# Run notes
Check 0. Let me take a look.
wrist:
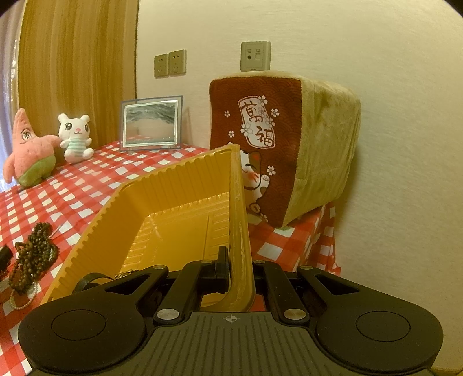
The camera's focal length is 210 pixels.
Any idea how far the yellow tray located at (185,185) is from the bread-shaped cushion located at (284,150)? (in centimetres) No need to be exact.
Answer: 16 cm
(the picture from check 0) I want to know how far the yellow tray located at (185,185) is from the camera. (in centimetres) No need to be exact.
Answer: 33 cm
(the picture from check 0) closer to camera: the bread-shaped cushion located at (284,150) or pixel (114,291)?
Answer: Pixel (114,291)
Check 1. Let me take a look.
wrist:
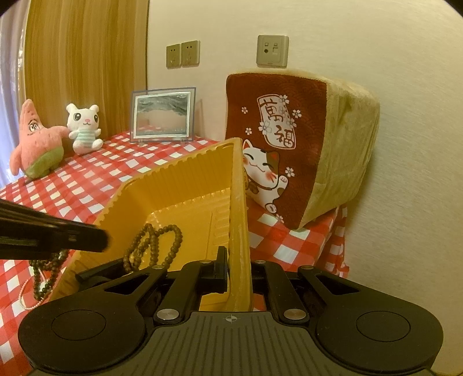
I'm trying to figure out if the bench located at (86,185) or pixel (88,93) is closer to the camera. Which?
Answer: The bench located at (86,185)
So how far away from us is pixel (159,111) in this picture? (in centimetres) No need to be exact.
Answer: 62 cm
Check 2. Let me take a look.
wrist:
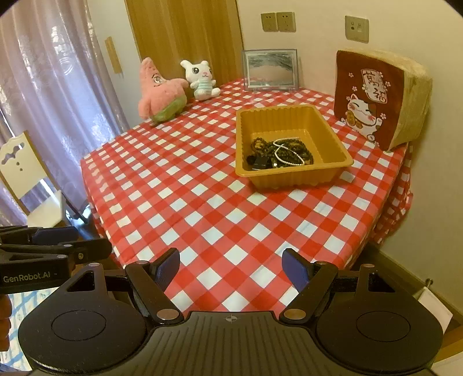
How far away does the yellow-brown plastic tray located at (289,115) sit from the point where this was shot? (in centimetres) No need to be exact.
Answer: 53 cm
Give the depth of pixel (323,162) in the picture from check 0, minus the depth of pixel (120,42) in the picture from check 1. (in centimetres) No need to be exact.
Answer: -28 cm
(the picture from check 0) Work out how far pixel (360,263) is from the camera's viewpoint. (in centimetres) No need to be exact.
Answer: 52 cm
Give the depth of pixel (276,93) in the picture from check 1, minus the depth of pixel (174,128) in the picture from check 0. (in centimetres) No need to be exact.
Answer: -36 cm
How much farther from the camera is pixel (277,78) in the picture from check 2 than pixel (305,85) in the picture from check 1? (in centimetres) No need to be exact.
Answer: 51 cm
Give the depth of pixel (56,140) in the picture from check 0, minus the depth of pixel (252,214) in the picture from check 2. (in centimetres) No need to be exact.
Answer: 15 cm
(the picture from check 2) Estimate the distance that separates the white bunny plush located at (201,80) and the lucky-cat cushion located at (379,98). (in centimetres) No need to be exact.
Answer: 62 cm
